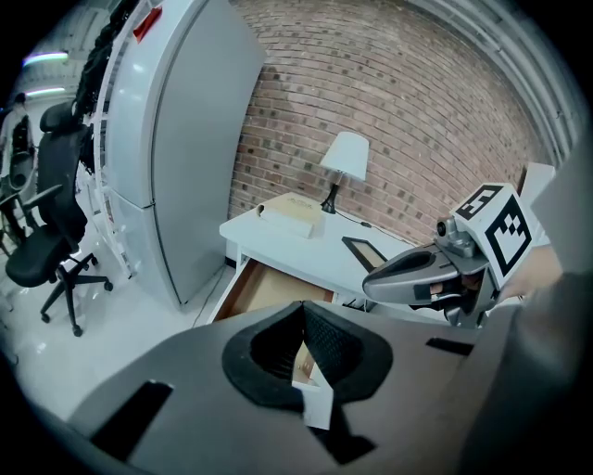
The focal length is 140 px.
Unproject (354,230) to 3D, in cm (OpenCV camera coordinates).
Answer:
(23.3, -2.3, 56.0)

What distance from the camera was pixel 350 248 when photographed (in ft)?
1.263

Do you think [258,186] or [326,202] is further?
[258,186]

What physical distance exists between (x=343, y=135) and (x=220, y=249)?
3.391ft

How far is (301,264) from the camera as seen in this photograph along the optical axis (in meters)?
0.274

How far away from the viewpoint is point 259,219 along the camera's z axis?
14.61 inches

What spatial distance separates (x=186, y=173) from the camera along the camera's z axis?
452 mm

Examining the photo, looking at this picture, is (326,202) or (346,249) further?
(326,202)

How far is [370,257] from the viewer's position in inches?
14.22

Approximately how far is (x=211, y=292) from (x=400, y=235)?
4.378 ft

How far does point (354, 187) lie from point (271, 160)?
50.7cm

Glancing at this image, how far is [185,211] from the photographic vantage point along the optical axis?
528 mm

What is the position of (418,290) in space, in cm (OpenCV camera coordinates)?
(11.7, 5.4, 10.7)

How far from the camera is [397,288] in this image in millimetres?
122

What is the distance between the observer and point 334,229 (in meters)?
0.491

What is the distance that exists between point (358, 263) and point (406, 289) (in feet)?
0.734

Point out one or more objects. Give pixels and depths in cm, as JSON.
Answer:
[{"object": "drawer", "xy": [270, 286], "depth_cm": 46.8}]

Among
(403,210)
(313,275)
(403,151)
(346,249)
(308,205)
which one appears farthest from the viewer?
(403,210)
